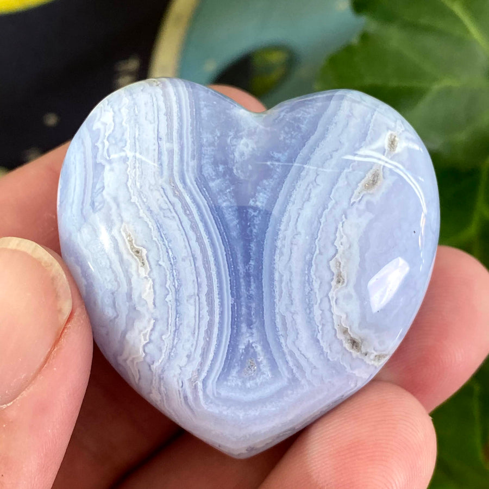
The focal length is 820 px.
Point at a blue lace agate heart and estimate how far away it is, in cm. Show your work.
Location: (248, 250)
Endpoints: (58, 209), (425, 290)
Apparent size = √((425 - 58)² + (290 - 209)²) = 376 px
True size ≈ 4.7 cm
Distance from the camera = focal length · true size / apparent size = 820 · 4.7 / 376 = 10.2 cm
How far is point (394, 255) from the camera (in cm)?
10.2
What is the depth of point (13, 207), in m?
0.12
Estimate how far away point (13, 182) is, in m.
0.13
